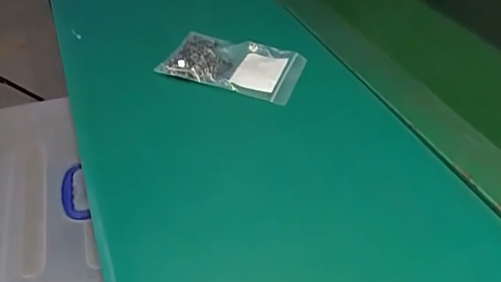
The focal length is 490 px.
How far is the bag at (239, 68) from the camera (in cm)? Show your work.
Edge pixels: (174, 49), (296, 81)
Physical size ≈ 14.4 cm
Apparent size = sqrt((296 - 174)^2 + (81 - 49)^2) = 126 px
Depth = focal length * physical size / apparent size = 490 * 14.4 / 126 = 56.0 cm
